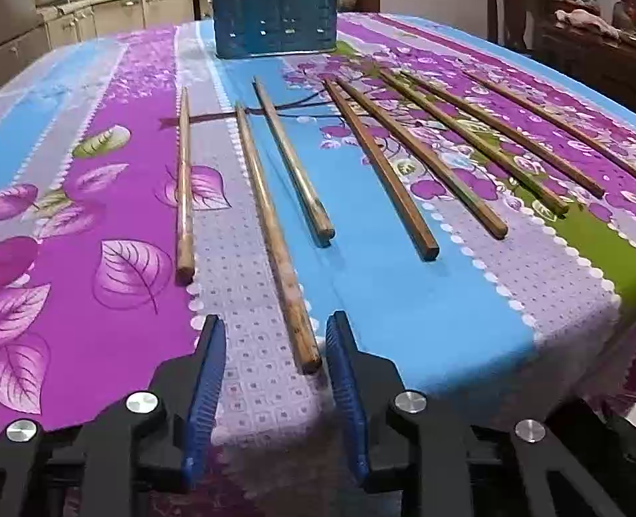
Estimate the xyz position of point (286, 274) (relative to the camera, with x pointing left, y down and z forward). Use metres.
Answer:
(0.012, 0.006, 0.155)

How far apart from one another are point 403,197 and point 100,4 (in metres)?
3.23

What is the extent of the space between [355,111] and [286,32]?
0.20 metres

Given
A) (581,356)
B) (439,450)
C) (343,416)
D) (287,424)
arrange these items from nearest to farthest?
(439,450) → (343,416) → (287,424) → (581,356)

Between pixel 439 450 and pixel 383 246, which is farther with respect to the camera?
pixel 383 246

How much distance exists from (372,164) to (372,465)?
0.610 ft

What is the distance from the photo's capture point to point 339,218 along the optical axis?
7.40 inches

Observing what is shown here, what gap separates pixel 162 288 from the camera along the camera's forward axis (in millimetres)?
150

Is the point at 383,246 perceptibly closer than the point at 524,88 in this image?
Yes

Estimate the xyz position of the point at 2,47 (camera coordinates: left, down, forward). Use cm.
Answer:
(79.1, -52.2, 70.2)

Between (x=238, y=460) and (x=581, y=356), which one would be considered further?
(x=581, y=356)

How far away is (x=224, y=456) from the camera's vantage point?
10.6cm

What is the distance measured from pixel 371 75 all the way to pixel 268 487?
1.204 feet

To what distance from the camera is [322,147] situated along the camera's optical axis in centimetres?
24.3

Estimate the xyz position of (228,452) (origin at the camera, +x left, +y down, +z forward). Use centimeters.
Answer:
(2.4, 5.6, 10.7)

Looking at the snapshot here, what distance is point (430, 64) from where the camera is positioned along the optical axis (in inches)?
16.70

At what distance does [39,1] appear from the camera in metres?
2.00

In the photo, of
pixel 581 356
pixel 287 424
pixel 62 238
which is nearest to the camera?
pixel 287 424

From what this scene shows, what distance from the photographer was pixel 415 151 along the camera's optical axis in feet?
0.79

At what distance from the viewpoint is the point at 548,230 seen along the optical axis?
0.609ft

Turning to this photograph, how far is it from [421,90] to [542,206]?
189 mm

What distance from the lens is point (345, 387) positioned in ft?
0.30
